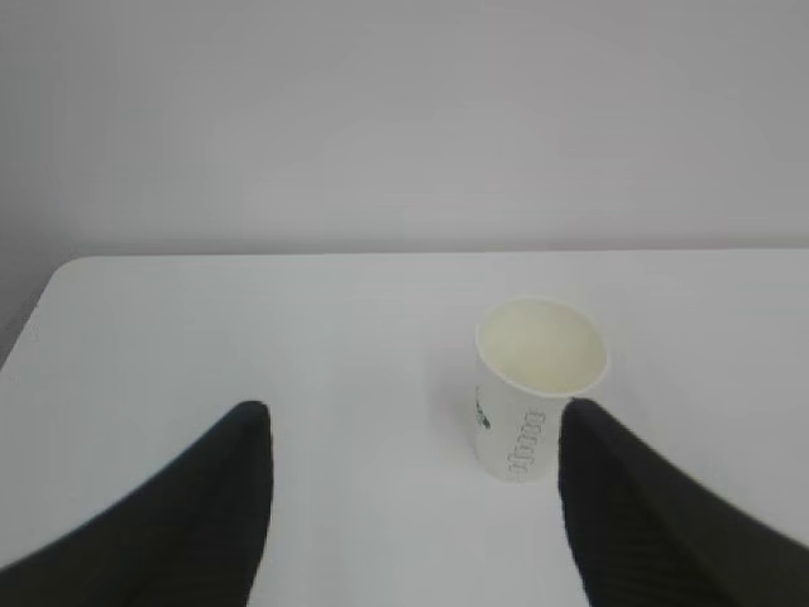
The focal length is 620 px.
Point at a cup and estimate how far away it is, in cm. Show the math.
Position in the image: (544, 354)
Edges: (542, 299), (542, 474)
Size in pixels = 474 - 299 = 175 px
Physical size ≈ 12.7 cm
Depth = focal length × physical size / size in pixels = 620 × 12.7 / 175 = 45.0 cm
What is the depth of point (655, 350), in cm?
56.1
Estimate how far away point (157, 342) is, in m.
0.548
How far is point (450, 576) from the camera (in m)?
0.402
